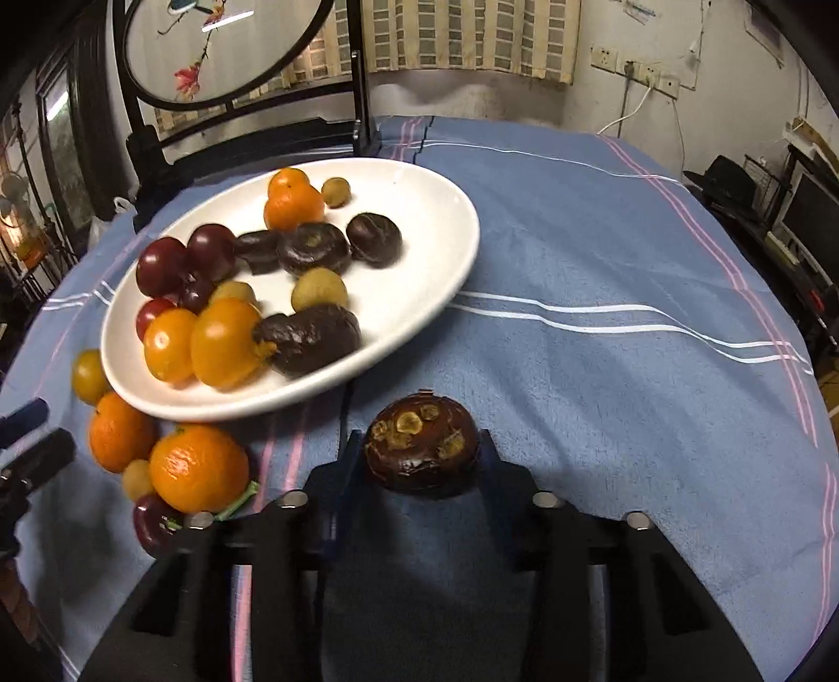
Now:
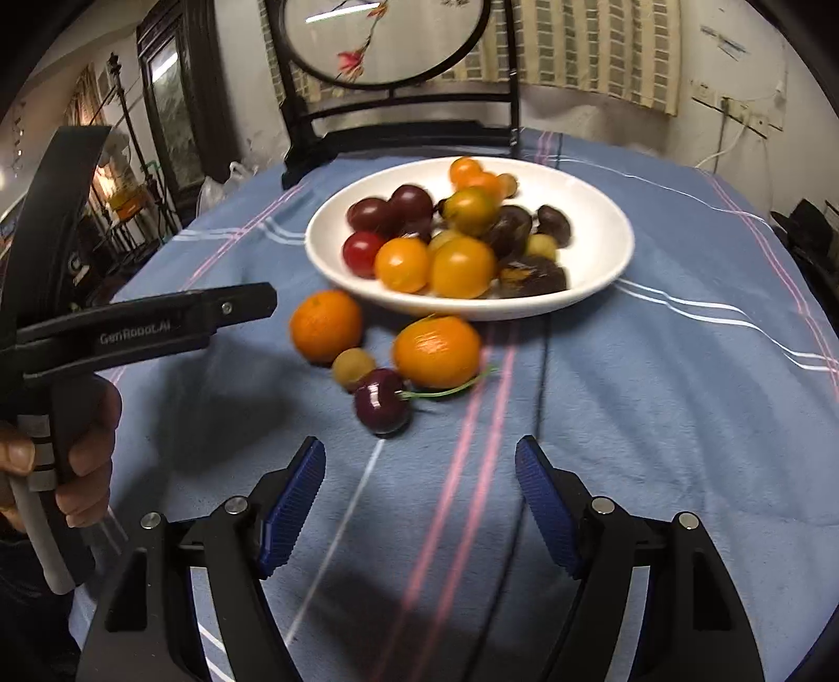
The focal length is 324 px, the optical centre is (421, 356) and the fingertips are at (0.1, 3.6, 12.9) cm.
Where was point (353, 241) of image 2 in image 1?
[144, 311]
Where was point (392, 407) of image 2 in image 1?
[162, 540]
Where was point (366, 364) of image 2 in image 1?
[144, 483]
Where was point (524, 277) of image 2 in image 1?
[271, 353]
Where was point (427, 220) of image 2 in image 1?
[228, 263]
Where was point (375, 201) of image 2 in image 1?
[155, 257]
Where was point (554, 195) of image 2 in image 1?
[391, 194]
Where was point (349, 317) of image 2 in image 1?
[132, 420]
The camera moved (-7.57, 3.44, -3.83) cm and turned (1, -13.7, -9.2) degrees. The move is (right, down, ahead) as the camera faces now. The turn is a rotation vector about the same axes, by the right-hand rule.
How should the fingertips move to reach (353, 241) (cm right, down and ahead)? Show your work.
Match in image 1: (144, 311)
Lens distortion: too large to triangulate
Depth ~ 20.6 cm
Right of the camera ~ -4.6 cm
Down from the camera ~ -7.8 cm
From the fingertips = (right, down, depth) - fingertips = (-4.6, -7.8, 20.6) - (0.1, 3.6, 12.9) = (-4.7, -11.4, 7.7) cm
Would the fingertips close on that exact spot? no
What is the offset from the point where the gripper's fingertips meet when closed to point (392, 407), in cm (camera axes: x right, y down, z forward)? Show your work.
Match in image 1: (162, 540)
Lens distortion: too large to triangulate
Depth ~ 13.9 cm
Right of the camera = (x - centre x) * depth / focal length = (392 - 421) * 13.9 / 324 = -1.2 cm
Down from the camera = (y - centre y) * depth / focal length = (407 - 356) * 13.9 / 324 = 2.2 cm
From the fingertips = (right, down, depth) - fingertips = (-1.2, 2.2, 13.9) - (0.1, 3.6, 12.9) = (-1.3, -1.4, 1.0) cm
Would the fingertips close on that exact spot? maybe
